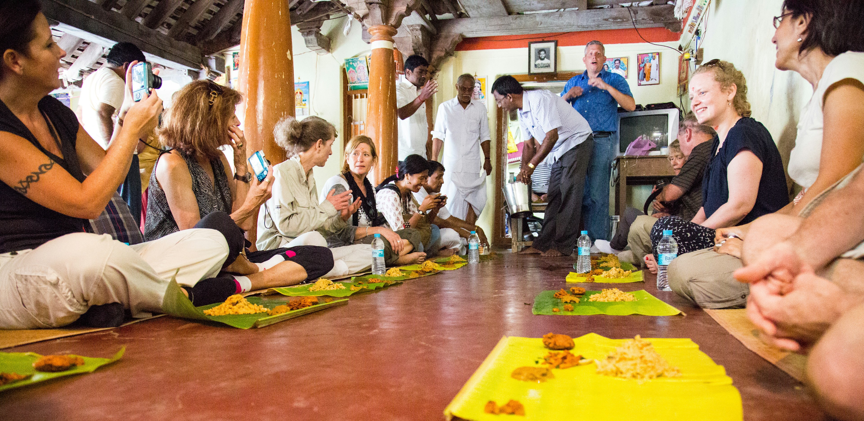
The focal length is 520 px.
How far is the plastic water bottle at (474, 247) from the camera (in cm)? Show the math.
Edges: (473, 230), (473, 263)
Physical size ≈ 28.5 cm
Size in pixels = 263 − 230 = 33 px
Depth = focal length × physical size / size in pixels = 520 × 28.5 / 33 = 449.1 cm
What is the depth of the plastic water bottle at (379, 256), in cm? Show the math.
Edges: (378, 233), (378, 274)
Physical size ≈ 27.0 cm
Size in pixels = 274 − 233 = 41 px
Depth = focal length × physical size / size in pixels = 520 × 27.0 / 41 = 342.4 cm
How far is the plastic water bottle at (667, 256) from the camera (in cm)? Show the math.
Edges: (669, 229), (662, 290)
Physical size ≈ 29.1 cm
Size in pixels = √((669 − 662)² + (290 − 229)²) = 61 px
Depth = focal length × physical size / size in pixels = 520 × 29.1 / 61 = 248.1 cm
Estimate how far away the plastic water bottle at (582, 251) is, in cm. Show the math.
Edges: (584, 230), (583, 272)
Physical size ≈ 27.8 cm
Size in pixels = √((584 − 583)² + (272 − 230)²) = 42 px
Depth = focal length × physical size / size in pixels = 520 × 27.8 / 42 = 344.2 cm
